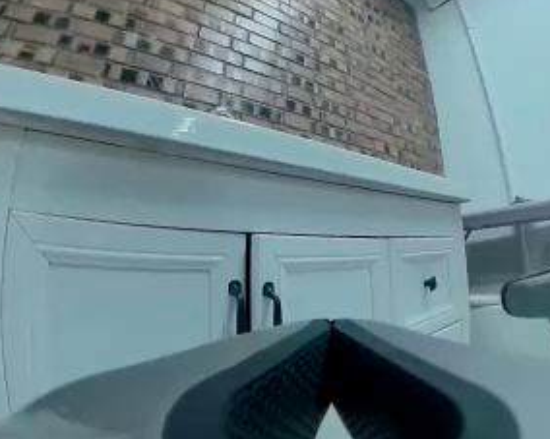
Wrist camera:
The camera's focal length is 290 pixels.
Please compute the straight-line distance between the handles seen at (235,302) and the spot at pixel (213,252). 7.2 centimeters.
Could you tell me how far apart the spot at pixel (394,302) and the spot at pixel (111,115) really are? 55.9 centimeters.
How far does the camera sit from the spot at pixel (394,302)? 54.7 centimeters.
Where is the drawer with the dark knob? It is to the right of the two cabinet doors.
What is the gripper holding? Nothing
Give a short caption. White cabinet against a brick-patterned wall
